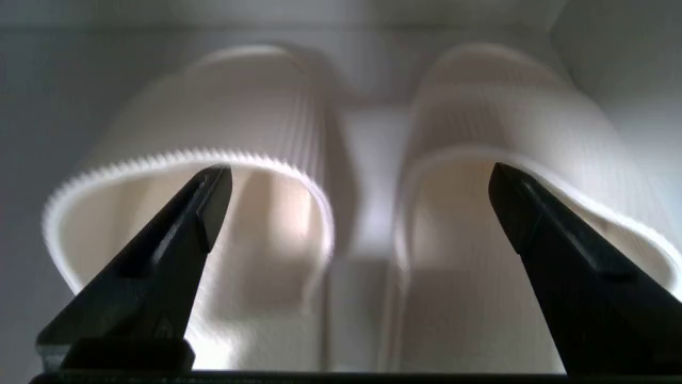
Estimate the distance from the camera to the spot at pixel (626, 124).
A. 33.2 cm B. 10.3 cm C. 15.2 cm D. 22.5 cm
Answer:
C. 15.2 cm
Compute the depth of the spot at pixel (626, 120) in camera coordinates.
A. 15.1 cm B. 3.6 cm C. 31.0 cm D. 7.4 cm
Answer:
A. 15.1 cm
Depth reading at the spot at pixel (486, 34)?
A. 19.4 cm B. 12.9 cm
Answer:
A. 19.4 cm
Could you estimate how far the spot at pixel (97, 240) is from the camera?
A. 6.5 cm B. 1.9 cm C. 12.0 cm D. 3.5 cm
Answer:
C. 12.0 cm
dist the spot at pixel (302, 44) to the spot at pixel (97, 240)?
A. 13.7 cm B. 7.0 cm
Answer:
A. 13.7 cm
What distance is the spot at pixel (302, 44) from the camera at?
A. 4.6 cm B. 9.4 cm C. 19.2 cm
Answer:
C. 19.2 cm
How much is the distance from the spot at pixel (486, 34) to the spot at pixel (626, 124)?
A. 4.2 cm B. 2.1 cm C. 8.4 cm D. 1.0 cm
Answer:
C. 8.4 cm
